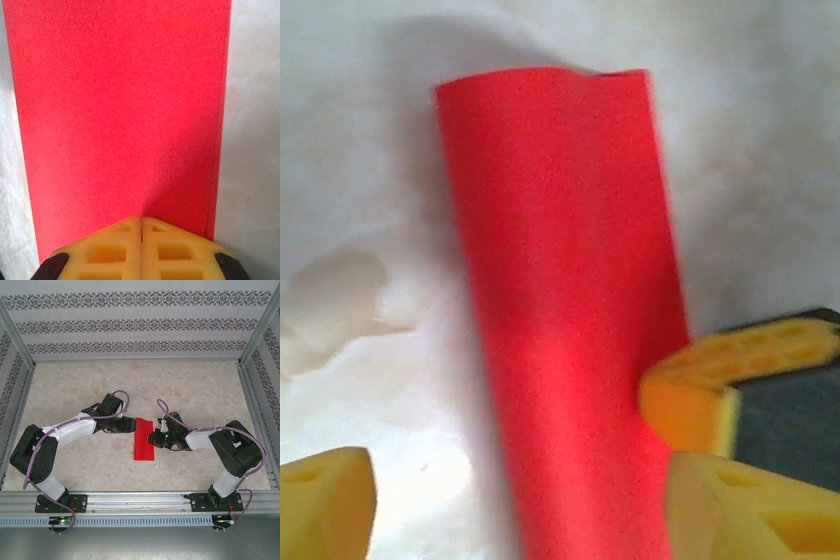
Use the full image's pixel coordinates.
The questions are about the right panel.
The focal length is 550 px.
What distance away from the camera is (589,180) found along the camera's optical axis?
0.534ft

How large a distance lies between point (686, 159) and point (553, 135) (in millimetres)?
73

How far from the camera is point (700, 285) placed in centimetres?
20.8

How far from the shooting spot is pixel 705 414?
165 mm

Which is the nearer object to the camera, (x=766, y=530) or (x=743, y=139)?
(x=766, y=530)

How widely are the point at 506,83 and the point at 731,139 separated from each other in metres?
0.11

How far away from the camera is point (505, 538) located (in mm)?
172

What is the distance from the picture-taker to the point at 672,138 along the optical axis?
195 mm

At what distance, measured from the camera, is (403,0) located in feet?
0.47

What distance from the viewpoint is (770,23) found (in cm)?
21.7

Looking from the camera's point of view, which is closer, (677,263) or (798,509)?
(798,509)

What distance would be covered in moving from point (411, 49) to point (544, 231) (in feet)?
0.20

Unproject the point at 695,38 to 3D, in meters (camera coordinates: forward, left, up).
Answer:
(0.198, -0.048, 0.085)

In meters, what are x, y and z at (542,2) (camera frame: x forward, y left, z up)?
(0.164, 0.006, 0.083)

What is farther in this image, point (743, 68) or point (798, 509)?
point (743, 68)

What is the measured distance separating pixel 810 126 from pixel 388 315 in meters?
0.19

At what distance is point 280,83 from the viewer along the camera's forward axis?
12.7 centimetres

